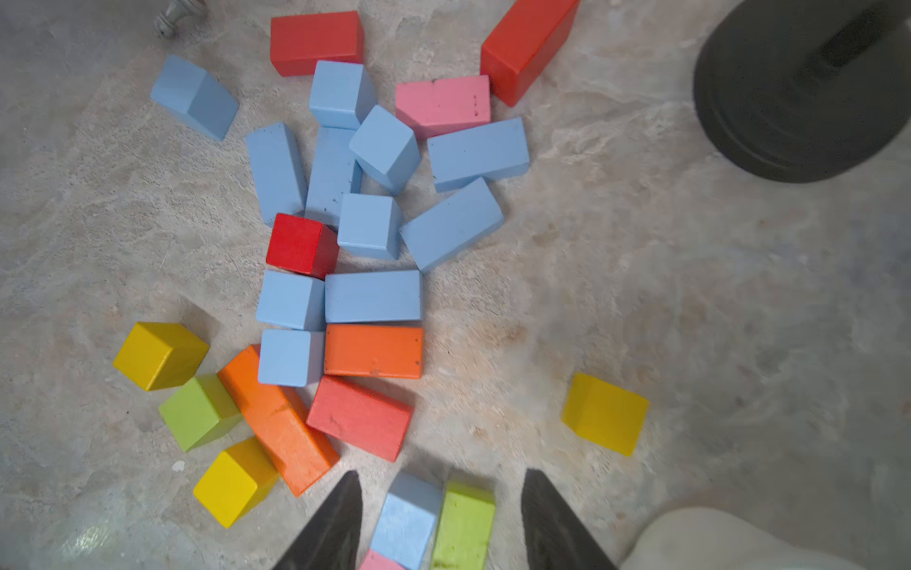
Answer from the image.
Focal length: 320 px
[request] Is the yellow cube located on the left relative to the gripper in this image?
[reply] no
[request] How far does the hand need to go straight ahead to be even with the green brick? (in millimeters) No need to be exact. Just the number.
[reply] 51
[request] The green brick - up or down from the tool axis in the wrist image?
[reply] down
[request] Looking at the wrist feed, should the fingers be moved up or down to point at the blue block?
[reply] down
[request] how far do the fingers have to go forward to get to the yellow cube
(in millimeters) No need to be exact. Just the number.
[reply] 65
